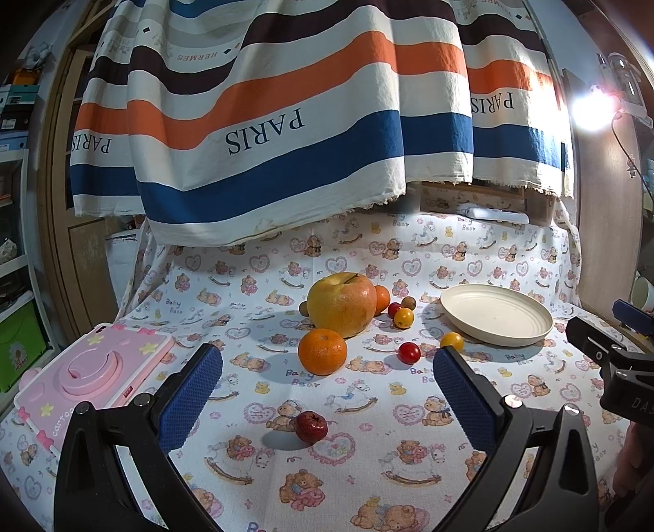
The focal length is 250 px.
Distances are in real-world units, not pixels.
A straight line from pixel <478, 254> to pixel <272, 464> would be 45.2 centimeters long.
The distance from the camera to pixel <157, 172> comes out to 29.3 centimeters.
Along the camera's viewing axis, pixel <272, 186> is 33.6 centimeters out.
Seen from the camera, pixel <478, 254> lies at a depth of 40.6 centimeters.
